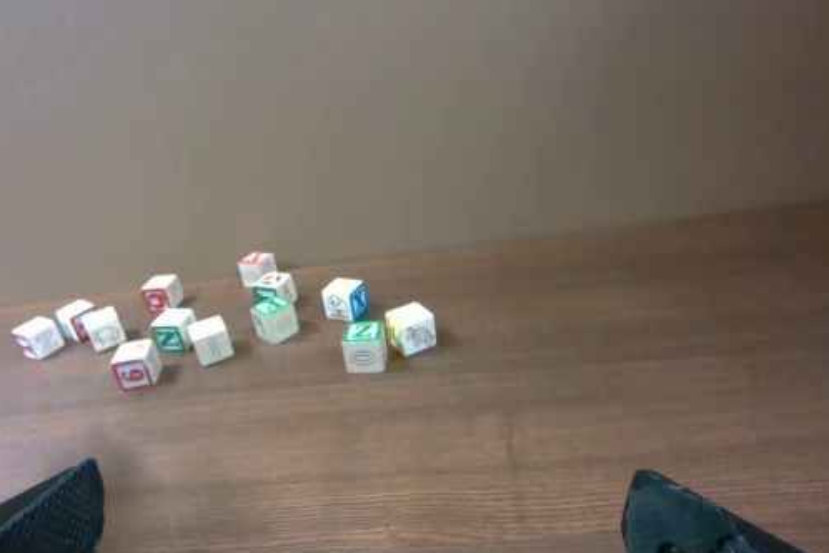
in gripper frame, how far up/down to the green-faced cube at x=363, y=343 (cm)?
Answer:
Down 13.7 centimetres.
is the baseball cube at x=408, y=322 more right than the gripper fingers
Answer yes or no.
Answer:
Yes.
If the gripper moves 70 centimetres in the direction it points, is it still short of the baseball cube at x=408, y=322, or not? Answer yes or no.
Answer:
No.
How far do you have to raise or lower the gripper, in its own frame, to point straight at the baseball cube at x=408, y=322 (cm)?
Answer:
Down 12.7 centimetres.
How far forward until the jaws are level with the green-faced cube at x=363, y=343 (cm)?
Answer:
29.9 centimetres.
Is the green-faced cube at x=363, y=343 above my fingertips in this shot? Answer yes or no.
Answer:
Yes.
